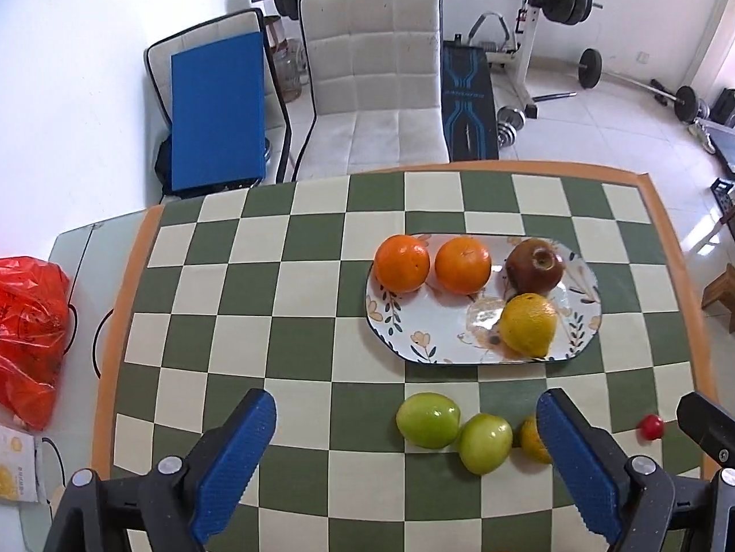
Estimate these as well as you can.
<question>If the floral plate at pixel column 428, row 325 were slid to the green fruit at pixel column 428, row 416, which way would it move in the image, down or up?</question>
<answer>down</answer>
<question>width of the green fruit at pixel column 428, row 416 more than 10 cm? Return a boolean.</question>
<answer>false</answer>
